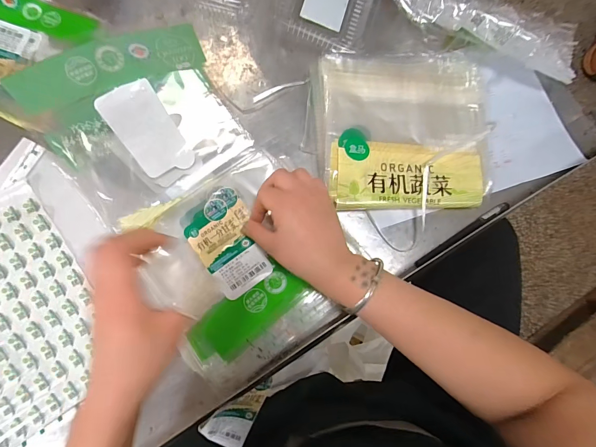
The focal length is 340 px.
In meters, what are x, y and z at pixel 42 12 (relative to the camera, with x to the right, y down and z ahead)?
(-0.355, -0.293, 0.470)

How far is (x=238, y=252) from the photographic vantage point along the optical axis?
1.262 ft

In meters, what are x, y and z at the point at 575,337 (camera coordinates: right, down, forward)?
(0.900, 0.369, 1.098)

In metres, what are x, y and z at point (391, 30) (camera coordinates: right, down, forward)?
(0.137, -0.282, 0.493)

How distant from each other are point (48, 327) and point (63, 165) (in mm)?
193

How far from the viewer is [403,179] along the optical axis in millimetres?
416

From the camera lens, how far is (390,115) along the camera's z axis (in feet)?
1.427

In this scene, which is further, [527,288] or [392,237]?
[527,288]

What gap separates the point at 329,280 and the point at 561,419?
212 mm

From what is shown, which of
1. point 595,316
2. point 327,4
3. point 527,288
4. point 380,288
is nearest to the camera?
point 380,288

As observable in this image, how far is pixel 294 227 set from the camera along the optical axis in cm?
33.1

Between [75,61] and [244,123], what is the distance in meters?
0.190

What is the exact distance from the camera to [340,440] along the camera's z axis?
40.6 cm

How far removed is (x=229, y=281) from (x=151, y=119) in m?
0.201

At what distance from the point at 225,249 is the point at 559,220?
4.402ft

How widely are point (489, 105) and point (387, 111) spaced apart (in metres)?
0.155

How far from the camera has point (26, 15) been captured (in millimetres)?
469

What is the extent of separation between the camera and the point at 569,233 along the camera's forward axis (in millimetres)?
1235

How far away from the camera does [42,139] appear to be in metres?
0.423

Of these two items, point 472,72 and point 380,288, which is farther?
point 472,72

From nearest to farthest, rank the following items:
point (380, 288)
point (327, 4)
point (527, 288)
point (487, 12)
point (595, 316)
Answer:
point (380, 288) → point (487, 12) → point (327, 4) → point (595, 316) → point (527, 288)

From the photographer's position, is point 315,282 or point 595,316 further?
point 595,316

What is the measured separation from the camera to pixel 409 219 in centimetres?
43.1
